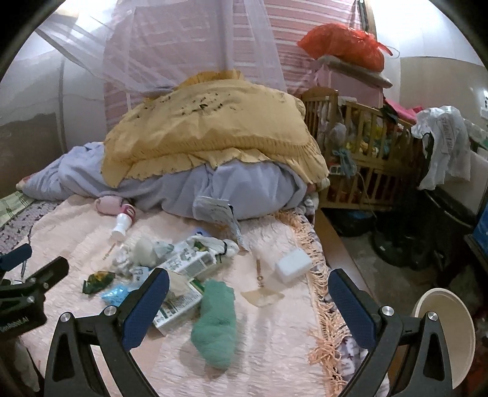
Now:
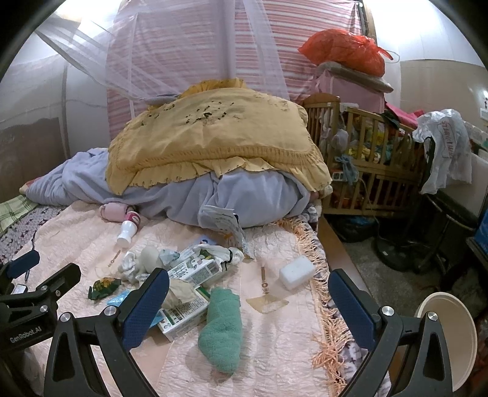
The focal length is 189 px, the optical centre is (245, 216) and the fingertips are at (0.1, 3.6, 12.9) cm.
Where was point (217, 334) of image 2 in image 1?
[211, 328]
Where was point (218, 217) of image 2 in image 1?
[213, 209]
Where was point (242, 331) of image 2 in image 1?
[236, 325]
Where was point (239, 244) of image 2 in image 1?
[234, 236]
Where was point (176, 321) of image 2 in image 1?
[170, 315]
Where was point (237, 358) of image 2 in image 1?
[231, 353]
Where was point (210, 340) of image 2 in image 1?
[204, 334]
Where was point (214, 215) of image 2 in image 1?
[209, 206]
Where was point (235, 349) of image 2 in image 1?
[229, 344]
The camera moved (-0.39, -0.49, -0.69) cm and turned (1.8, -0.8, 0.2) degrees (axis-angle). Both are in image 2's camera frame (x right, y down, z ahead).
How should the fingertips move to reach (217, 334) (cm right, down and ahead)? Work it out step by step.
In image 1: (211, 328)
Lens distortion: too large to triangulate
Estimated depth ≈ 20.4 cm
Right of the camera ≈ -3.5 cm
Down from the camera ≈ 14.9 cm
Offset = (right, down, depth) − fingertips = (-3.5, 14.9, 20.4) − (0.1, 3.6, 12.9) = (-3.6, 11.3, 7.5) cm
Between the fingers? no
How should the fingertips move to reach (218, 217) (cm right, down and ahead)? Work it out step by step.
In image 1: (213, 209)
Lens distortion: small
Corrected for the turn = (213, 209) rotated by (-1.8, 0.8, -0.2) degrees = (216, 215)
Parallax in x = 216 − 218 = -2 px, too small to triangulate
Estimated depth ≈ 36.0 cm
Right of the camera = (x − centre x) × depth ÷ focal length = (218 − 245) × 36.0 ÷ 189 = -5.1 cm
Down from the camera = (y − centre y) × depth ÷ focal length = (217 − 216) × 36.0 ÷ 189 = 0.2 cm
Offset = (right, down, depth) − fingertips = (-5.1, 0.2, 36.0) − (0.1, 3.6, 12.9) = (-5.2, -3.4, 23.1) cm
Between the fingers? no
